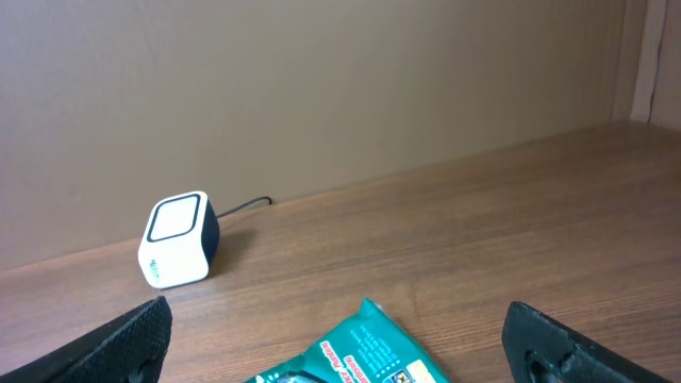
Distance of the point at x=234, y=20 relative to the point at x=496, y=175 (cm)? 46.6 centimeters.
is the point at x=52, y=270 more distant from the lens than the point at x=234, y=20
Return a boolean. True
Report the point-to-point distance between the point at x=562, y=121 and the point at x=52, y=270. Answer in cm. 94.7 centimeters.
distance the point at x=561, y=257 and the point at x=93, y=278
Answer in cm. 65.6 centimeters.
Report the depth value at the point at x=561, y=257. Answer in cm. 35.3 centimeters.
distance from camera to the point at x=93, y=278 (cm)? 54.8 centimeters.
